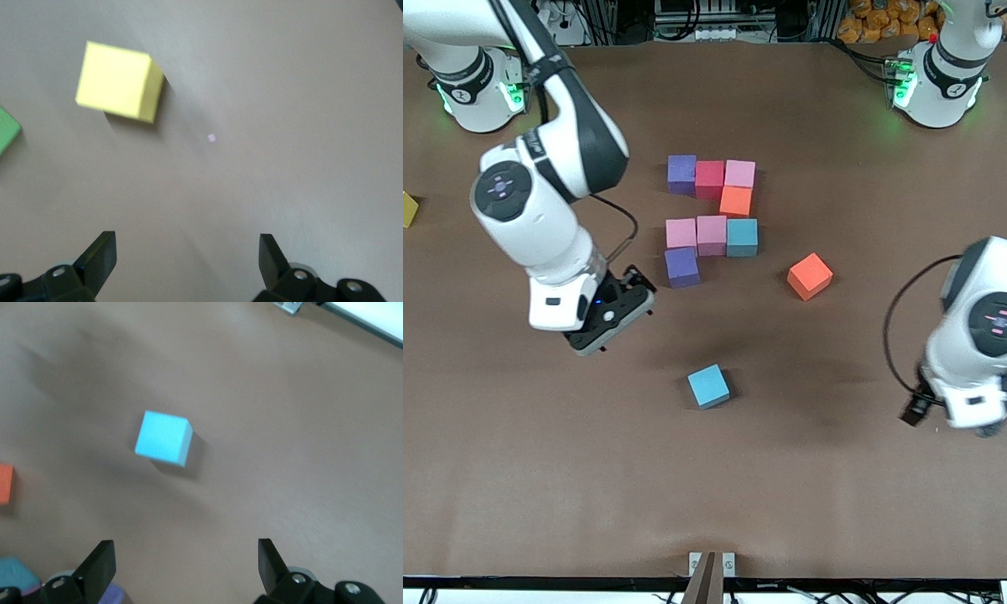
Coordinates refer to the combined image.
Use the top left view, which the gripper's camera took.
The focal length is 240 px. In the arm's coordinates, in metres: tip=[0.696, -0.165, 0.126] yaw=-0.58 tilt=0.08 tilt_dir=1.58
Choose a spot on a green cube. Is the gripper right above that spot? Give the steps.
Green cube: pixel (6, 130)
Spot straight below the gripper: (200, 203)
Offset right in the picture ~ -0.229 m
Offset up in the picture ~ 0.093 m
Picture right, in the arm's axes = (cos(yaw), sin(yaw)) = (cos(-0.58), sin(-0.58)) = (0.836, -0.548)
Picture up, in the arm's axes = (-sin(yaw), cos(yaw)) = (0.548, 0.836)
Move = offset right * picture right + offset up * picture up = -0.229 * (0.836, -0.548) + 0.093 * (0.548, 0.836) = (-0.140, 0.203) m
Target = tip + move = (0.696, -0.165) + (-0.140, 0.203) = (0.556, 0.038) m
Length of the move = sqrt((-0.140)**2 + 0.203**2) = 0.247 m
Lined up (within 0.02 m)? 0.247 >= 0.02, so no
